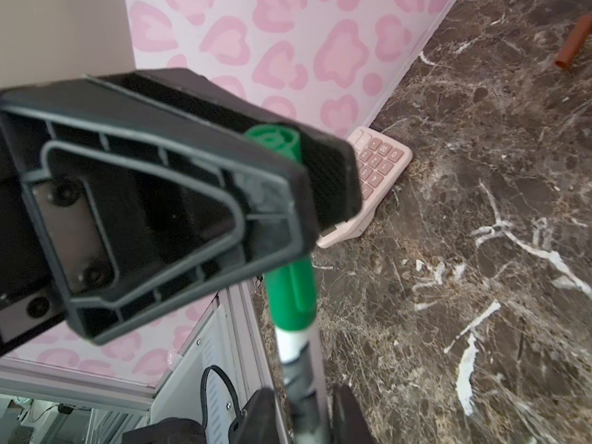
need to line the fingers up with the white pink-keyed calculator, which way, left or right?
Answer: Right.
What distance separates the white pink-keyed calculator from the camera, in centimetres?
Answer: 41.5 cm.
